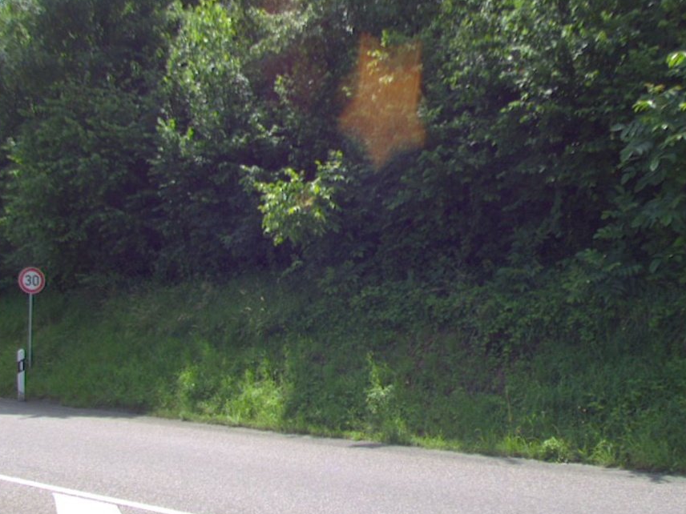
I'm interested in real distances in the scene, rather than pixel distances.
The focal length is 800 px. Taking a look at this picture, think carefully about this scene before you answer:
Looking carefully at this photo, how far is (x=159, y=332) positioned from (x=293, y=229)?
476 centimetres

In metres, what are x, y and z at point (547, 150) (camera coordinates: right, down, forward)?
(3.12, -1.56, 12.53)

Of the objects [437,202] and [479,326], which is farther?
[437,202]

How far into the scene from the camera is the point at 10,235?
20.1m

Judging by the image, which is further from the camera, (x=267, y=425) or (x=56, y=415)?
(x=56, y=415)

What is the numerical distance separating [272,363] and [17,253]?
1215cm

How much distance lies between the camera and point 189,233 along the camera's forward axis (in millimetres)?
19120

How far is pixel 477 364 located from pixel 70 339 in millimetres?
11209

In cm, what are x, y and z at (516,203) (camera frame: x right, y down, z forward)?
(294, -86, 1385)

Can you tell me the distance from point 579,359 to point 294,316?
5.56 meters

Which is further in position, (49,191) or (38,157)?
(38,157)

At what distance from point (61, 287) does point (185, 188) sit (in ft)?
22.0

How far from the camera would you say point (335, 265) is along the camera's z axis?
51.6 feet

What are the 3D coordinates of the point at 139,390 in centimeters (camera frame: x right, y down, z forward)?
(-398, 253, 1530)

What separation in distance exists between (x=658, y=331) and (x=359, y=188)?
244 inches

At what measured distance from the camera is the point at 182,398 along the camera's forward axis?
1440 cm

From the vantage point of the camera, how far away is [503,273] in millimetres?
13460

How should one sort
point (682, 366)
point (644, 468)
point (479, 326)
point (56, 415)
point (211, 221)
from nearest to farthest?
point (644, 468), point (682, 366), point (479, 326), point (56, 415), point (211, 221)

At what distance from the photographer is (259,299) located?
16194 mm

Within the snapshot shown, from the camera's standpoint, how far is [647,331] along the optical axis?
35.4 feet

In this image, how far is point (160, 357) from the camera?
52.0 feet

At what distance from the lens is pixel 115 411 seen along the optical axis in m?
15.2

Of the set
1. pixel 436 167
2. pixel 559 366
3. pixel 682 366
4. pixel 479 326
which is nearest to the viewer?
pixel 682 366
